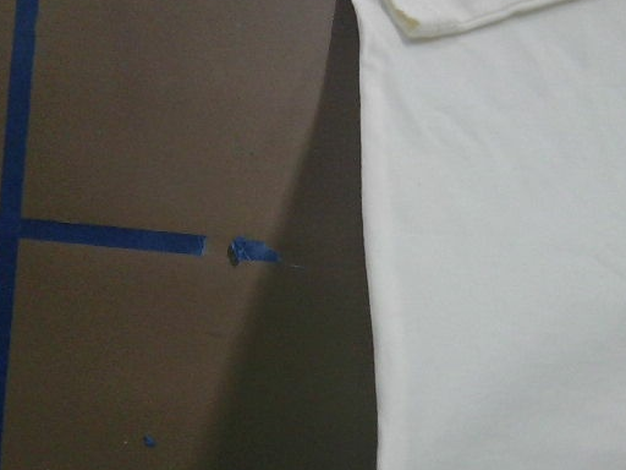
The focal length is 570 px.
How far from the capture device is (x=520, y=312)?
276mm

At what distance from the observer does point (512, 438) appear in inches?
10.48

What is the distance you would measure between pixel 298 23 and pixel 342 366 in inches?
6.80

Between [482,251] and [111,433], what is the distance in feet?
0.669

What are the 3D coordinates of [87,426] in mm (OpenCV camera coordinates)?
(-110, 94, 286)

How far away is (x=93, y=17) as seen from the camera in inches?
10.79

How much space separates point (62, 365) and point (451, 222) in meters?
0.202

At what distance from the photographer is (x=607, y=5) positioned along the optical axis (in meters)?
0.280

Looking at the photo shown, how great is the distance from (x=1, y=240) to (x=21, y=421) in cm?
8.8

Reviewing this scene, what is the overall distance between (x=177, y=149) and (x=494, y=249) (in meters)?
0.164

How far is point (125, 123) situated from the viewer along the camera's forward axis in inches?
10.95

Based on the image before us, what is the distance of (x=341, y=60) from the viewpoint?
281mm

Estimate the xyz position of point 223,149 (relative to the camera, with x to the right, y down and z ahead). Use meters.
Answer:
(-0.044, -0.042, 0.282)

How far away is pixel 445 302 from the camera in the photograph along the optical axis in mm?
275

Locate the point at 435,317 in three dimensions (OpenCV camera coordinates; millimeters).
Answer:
(60, 40, 273)

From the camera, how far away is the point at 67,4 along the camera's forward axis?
27.3 cm

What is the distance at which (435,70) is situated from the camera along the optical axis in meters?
0.279

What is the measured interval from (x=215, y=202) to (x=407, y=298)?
10.5cm
